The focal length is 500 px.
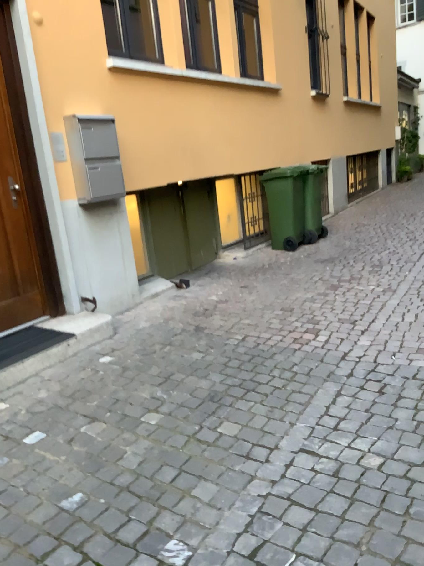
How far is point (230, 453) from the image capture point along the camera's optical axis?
7.70ft

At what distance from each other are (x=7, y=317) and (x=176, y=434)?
1.80 meters

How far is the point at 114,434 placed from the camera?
2.56 metres

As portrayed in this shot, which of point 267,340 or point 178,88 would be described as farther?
point 178,88

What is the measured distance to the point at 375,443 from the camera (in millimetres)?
2296

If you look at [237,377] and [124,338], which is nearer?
[237,377]

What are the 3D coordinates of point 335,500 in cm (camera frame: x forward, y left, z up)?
(196, -48, -85)

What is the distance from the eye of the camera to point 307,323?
12.9ft

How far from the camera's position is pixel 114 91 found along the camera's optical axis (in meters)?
4.33

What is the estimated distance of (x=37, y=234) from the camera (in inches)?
150

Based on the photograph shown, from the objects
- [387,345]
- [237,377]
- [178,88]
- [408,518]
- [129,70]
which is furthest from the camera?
[178,88]

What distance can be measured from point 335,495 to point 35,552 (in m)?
1.16

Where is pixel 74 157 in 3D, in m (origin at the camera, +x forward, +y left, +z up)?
(3.94, 1.08, 1.00)

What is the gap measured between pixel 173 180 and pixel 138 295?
1.19m

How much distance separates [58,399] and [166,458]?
0.93 m

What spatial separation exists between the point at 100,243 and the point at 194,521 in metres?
2.78

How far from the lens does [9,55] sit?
11.6 ft

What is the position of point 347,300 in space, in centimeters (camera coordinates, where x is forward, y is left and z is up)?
(443, -120, -15)

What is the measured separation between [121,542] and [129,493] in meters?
0.27

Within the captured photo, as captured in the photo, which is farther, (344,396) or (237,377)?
(237,377)

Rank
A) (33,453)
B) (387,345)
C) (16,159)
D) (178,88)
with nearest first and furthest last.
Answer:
1. (33,453)
2. (387,345)
3. (16,159)
4. (178,88)

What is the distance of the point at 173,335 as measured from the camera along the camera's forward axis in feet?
12.7

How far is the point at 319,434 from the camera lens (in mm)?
2441
